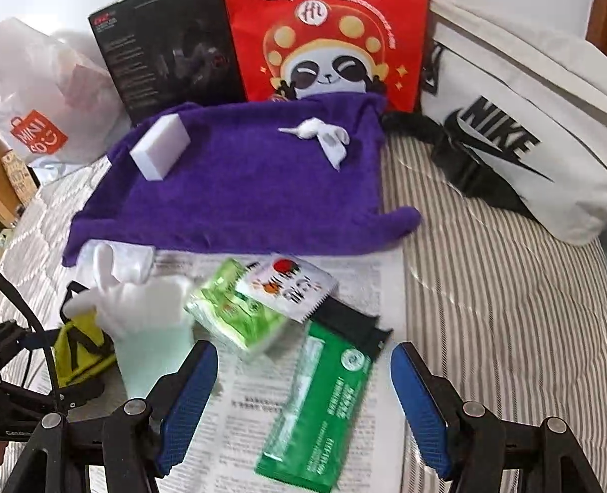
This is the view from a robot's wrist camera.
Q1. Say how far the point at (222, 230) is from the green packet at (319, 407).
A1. 0.166m

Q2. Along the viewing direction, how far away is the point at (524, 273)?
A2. 0.245m

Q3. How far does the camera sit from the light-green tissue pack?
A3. 0.215m

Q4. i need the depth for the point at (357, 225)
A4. 0.244m

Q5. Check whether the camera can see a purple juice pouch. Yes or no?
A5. no

